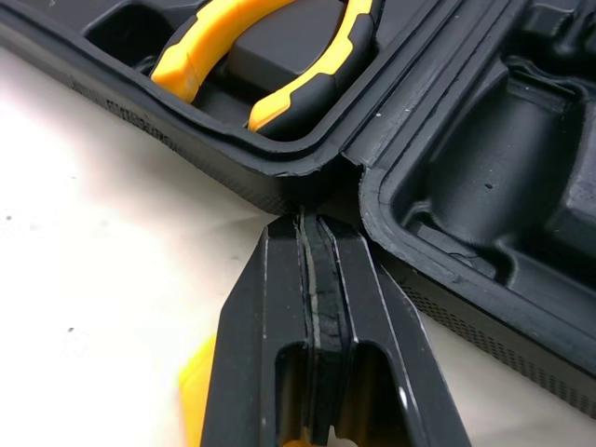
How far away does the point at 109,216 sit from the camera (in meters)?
0.12

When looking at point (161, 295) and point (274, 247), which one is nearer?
point (274, 247)

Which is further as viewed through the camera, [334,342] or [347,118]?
[347,118]

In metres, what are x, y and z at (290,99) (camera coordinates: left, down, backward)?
(0.002, -0.032, -0.096)

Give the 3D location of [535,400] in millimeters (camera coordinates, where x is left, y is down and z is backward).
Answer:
(-58, 43, -87)

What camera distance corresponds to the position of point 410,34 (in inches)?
4.29

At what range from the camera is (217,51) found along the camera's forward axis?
115mm

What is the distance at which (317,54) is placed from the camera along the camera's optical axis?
10.9cm

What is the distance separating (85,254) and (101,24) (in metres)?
0.08

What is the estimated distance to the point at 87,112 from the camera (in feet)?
0.45

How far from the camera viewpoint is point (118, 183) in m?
0.12

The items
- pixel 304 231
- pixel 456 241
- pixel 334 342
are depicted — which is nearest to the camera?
pixel 334 342

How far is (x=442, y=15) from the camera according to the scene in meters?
0.12

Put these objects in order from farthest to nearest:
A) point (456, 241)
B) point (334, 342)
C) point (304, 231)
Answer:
1. point (456, 241)
2. point (304, 231)
3. point (334, 342)

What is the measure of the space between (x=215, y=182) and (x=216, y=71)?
0.04 meters

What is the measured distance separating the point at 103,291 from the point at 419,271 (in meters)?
0.09

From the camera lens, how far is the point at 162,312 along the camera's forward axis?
104mm

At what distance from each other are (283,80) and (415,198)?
5.2 centimetres

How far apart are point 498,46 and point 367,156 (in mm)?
63

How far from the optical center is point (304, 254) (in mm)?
68

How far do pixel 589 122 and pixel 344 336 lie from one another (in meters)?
0.10

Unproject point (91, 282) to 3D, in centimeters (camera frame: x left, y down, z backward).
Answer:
(6.3, 1.8, -11.1)

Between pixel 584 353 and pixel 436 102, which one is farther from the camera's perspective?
pixel 436 102
